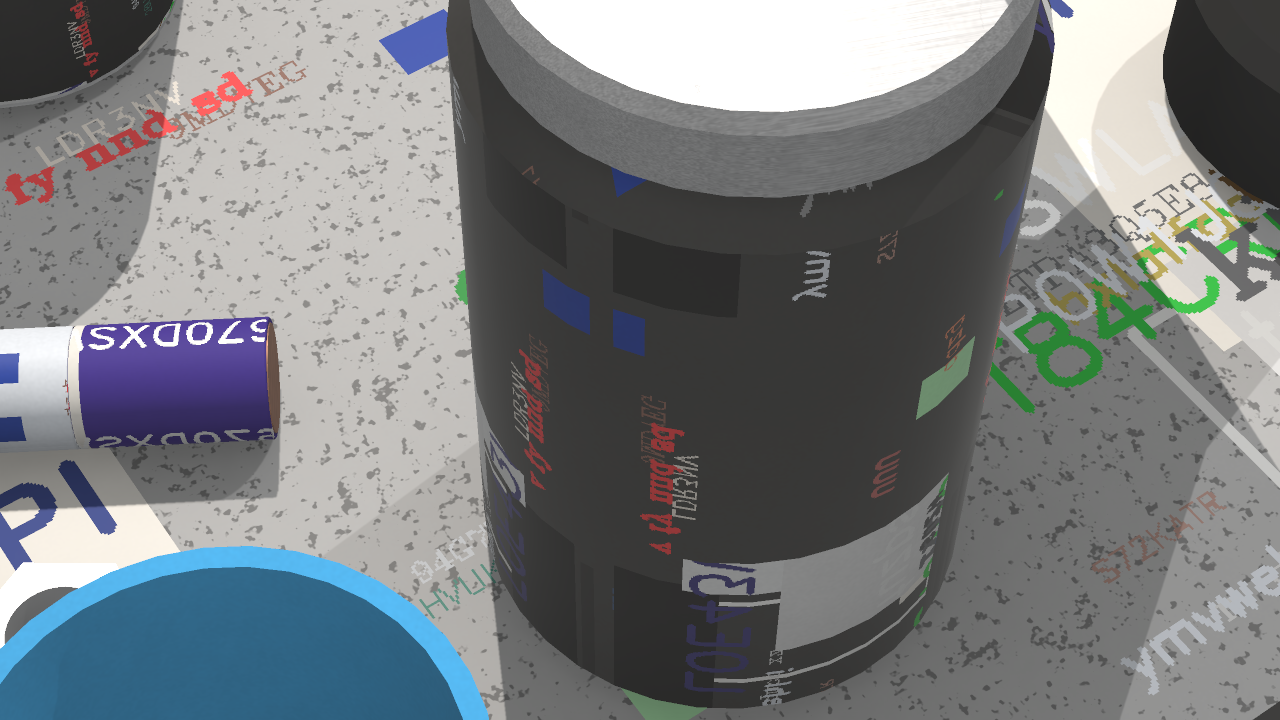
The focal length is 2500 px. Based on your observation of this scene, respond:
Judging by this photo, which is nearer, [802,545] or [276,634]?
[276,634]

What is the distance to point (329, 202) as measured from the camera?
0.46 meters

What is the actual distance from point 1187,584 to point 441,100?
0.550 ft

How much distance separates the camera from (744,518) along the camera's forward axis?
1.144ft

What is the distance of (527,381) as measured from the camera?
345 mm

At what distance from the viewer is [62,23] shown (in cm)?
45.8

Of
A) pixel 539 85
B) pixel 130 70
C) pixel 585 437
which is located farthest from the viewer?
pixel 130 70

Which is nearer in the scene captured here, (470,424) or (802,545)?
(802,545)

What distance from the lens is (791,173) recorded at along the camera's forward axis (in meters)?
0.29

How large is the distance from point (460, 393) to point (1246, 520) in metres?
0.14

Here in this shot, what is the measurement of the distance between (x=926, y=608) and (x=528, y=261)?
114 mm

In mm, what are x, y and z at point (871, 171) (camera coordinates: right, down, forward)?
(28, -22, 297)

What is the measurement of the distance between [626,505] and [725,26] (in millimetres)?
83

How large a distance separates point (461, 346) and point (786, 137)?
163 mm

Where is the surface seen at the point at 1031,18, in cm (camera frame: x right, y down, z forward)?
(4.8, -4.2, 30.4)

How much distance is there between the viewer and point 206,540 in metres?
0.42

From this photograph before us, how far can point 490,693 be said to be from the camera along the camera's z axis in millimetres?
402

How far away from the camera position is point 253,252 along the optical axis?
45.5 centimetres

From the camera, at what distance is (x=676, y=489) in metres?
0.34

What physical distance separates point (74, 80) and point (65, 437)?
0.278 ft

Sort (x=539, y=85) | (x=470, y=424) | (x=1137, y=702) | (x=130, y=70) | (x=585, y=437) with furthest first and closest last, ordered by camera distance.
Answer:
(x=130, y=70) → (x=470, y=424) → (x=1137, y=702) → (x=585, y=437) → (x=539, y=85)

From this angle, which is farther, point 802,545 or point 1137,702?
point 1137,702

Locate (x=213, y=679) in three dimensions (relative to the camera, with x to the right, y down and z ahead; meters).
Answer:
(-0.055, 0.041, 0.321)
